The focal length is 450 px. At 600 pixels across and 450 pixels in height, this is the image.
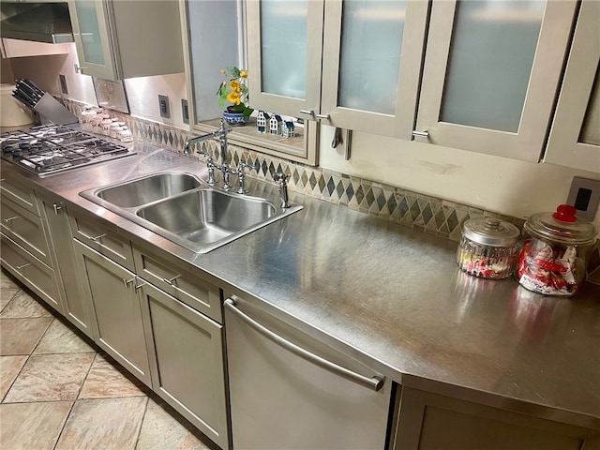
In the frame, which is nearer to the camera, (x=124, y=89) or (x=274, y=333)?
(x=274, y=333)

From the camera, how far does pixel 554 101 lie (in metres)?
0.94

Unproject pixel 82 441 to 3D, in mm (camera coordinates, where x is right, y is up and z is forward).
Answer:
(-898, -894, 1857)

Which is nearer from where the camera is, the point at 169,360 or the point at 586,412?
the point at 586,412

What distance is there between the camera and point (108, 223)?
167cm

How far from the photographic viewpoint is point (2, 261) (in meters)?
2.85

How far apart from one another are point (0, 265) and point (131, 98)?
1.49 metres

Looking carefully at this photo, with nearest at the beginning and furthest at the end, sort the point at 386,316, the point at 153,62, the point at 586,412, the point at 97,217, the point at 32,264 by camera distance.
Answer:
the point at 586,412
the point at 386,316
the point at 97,217
the point at 153,62
the point at 32,264

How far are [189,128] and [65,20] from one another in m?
0.85

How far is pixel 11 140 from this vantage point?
102 inches

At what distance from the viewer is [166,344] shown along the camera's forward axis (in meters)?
1.73

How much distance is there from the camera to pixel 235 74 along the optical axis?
211 cm

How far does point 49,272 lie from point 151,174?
2.68 feet

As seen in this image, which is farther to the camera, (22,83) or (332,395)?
(22,83)

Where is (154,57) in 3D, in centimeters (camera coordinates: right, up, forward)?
(-67, 77, 208)

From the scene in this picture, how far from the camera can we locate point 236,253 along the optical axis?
1442 mm

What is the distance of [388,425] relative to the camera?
1.09m

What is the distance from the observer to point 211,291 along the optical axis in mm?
1390

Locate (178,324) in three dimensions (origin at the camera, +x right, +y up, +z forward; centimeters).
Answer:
(-44, -36, 161)

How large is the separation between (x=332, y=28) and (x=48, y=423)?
6.41 ft

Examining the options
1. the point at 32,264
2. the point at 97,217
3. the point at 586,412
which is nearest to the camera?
the point at 586,412

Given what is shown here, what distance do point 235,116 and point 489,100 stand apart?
4.53 ft

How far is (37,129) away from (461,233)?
2.68 m
